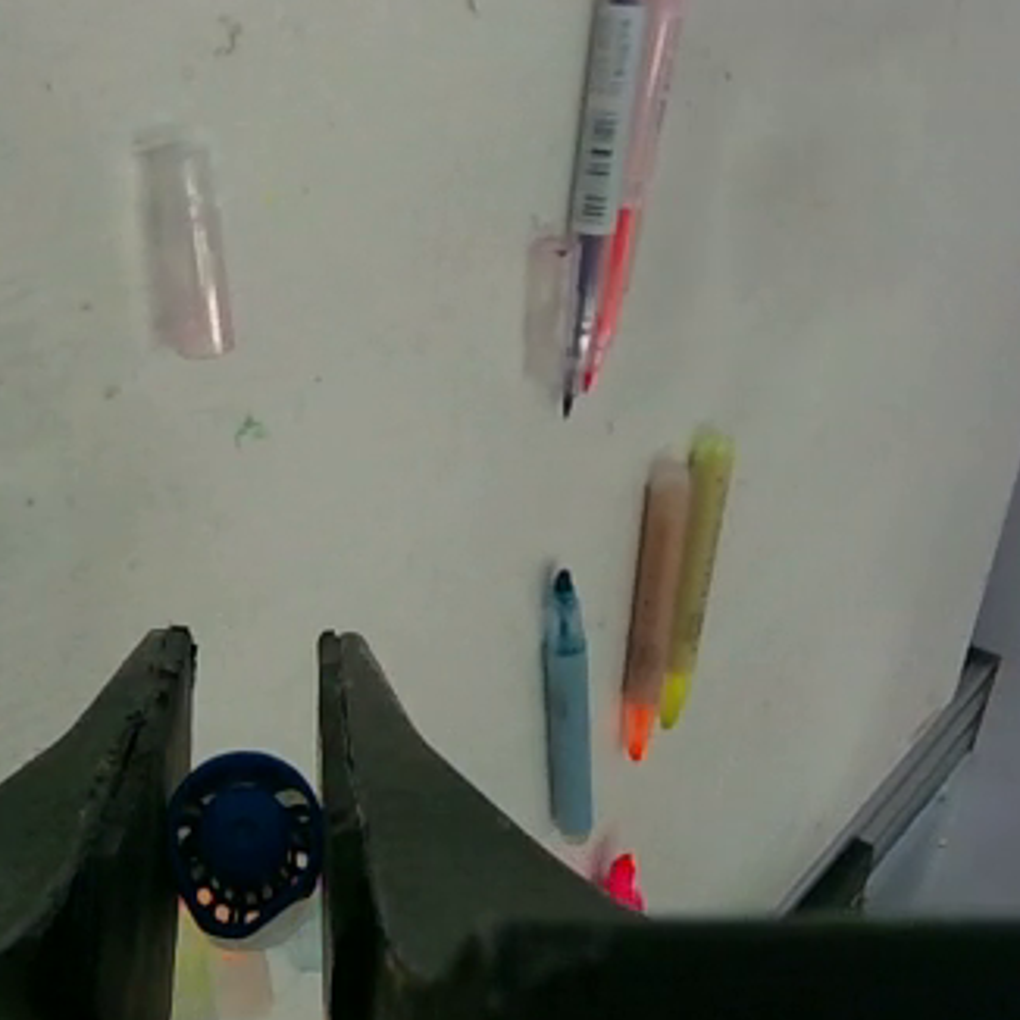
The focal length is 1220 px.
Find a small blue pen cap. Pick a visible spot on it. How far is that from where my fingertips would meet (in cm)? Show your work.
Where the fingertips would meet: pixel (274, 646), depth ≈ 14.8 cm
Small blue pen cap: pixel (242, 808), depth ≈ 11.9 cm
Ahead = object depth - fingertip depth = 11.9 - 14.8 = -2.9 cm
Right of the fingertips ≈ -0.2 cm
Down from the fingertips ≈ 1.1 cm
Total distance = √(ahead² + right² + down²) = √((-2.9)² + (-0.2)² + 1.1²) = 3.1 cm
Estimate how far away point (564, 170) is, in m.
0.265
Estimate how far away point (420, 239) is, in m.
0.237
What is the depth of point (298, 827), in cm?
12.1
